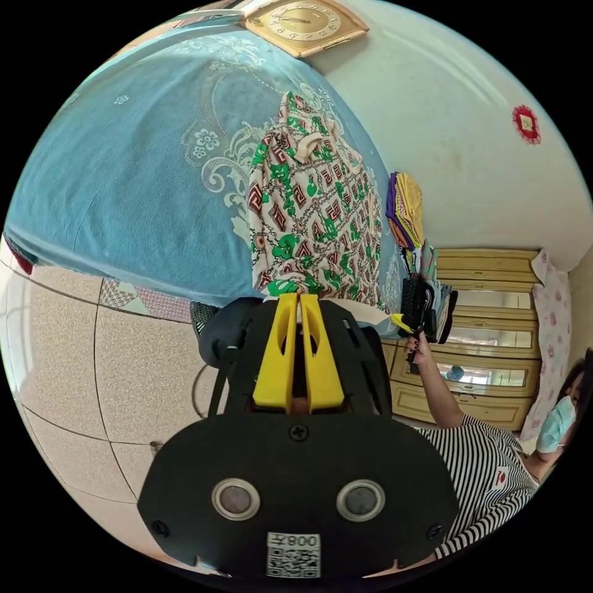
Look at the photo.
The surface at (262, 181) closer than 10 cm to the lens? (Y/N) N
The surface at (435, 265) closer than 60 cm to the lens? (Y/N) N
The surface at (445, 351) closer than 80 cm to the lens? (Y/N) N
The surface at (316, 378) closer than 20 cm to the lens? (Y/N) Y
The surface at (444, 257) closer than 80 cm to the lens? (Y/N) N
